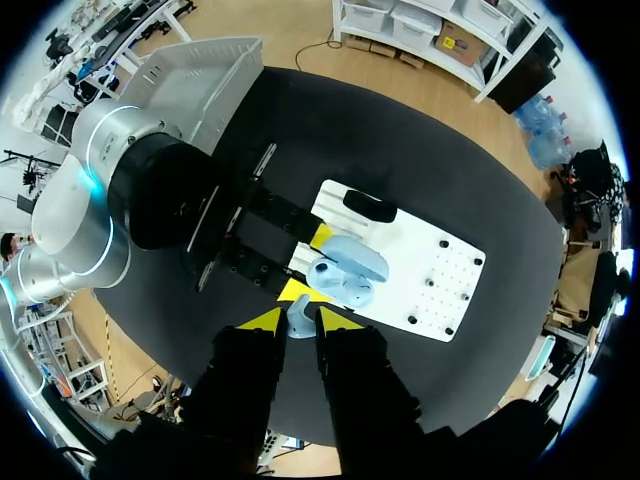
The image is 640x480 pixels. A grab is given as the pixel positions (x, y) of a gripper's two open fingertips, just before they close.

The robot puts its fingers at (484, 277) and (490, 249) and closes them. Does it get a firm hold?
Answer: No

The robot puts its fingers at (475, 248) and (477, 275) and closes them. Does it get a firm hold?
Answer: Yes

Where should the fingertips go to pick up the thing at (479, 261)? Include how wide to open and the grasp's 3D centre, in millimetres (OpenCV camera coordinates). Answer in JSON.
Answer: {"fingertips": [[476, 272], [478, 251]], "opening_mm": 33, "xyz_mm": [273, 46, 257]}

